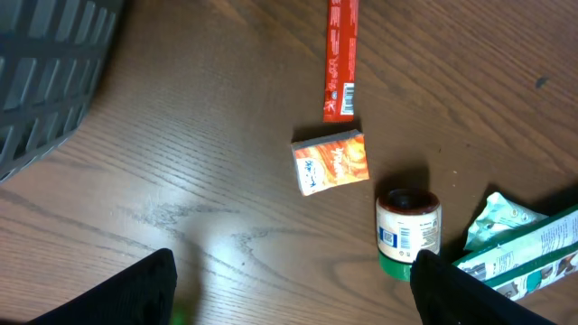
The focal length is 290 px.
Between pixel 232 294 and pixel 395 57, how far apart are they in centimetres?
33.1

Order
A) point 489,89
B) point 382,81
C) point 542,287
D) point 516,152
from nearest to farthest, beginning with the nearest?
point 382,81, point 489,89, point 516,152, point 542,287

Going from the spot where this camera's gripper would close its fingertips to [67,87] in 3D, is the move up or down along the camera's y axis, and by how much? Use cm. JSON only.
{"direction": "up", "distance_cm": 8.6}

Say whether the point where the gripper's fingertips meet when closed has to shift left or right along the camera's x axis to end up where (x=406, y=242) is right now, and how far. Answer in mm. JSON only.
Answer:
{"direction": "right", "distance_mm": 120}

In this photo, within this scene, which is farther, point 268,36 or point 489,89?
point 489,89

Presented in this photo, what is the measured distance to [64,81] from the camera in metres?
0.19

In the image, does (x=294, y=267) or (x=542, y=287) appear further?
(x=542, y=287)

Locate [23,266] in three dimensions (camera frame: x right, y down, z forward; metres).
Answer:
(-0.281, 0.109, 0.304)

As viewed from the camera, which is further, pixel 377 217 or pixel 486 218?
pixel 486 218

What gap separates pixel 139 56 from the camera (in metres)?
0.27

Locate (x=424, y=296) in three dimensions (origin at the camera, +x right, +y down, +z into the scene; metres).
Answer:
(0.040, 0.040, 0.086)

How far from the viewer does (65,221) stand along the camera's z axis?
0.979 feet

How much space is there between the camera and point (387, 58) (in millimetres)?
307

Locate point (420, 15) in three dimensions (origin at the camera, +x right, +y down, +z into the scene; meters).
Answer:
(0.134, -0.152, 0.301)

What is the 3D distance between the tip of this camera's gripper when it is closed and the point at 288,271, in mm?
283

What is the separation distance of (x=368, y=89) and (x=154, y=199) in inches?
10.00

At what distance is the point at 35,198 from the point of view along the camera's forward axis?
0.29 meters

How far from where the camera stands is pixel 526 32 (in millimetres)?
326

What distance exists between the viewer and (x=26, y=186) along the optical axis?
28.3 cm

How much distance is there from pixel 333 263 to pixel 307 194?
0.12 meters

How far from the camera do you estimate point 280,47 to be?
0.29 metres

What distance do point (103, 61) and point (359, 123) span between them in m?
0.26

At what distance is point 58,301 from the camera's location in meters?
0.32

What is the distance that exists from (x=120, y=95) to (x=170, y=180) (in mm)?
94

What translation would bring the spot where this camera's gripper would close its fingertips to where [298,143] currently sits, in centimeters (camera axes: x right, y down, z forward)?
(0.8, -5.3, 21.0)

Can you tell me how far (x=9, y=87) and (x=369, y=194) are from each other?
0.32m

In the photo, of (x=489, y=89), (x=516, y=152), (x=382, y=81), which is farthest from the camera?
(x=516, y=152)
